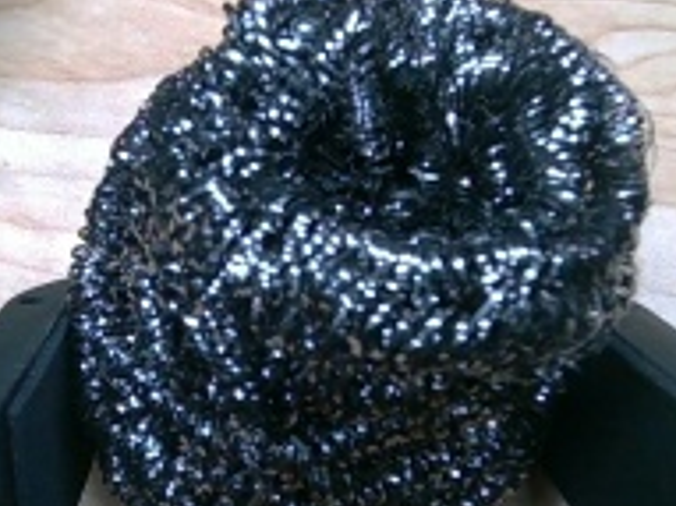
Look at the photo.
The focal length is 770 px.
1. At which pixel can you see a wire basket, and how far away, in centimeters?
not found
2. What distance separates the point at (366,426) from the camera?
6.4 centimetres
3. depth from camera for the point at (635,458)
7.7 centimetres
4. depth of the steel scourer @ (355,256)
5.8 centimetres
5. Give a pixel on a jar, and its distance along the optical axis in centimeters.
not in view
